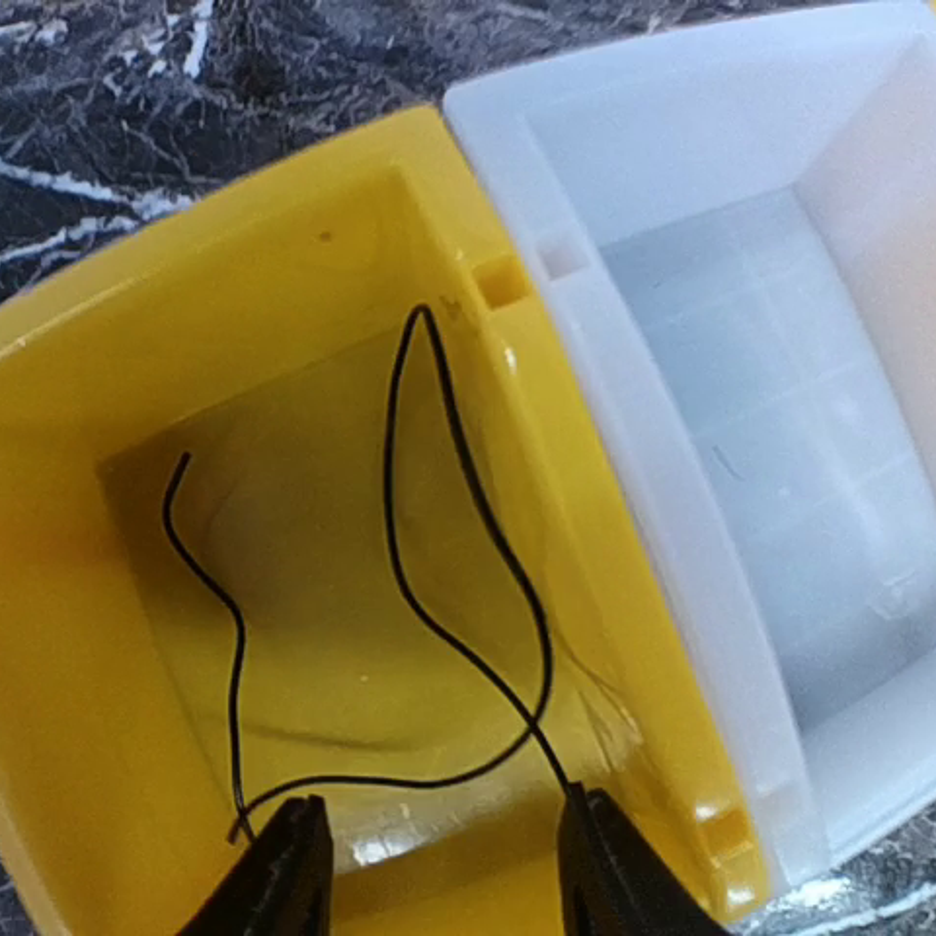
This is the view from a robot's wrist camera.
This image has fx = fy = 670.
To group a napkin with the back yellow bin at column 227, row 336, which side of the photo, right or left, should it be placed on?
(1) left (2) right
(1) left
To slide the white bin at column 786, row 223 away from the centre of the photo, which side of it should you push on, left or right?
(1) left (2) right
(1) left
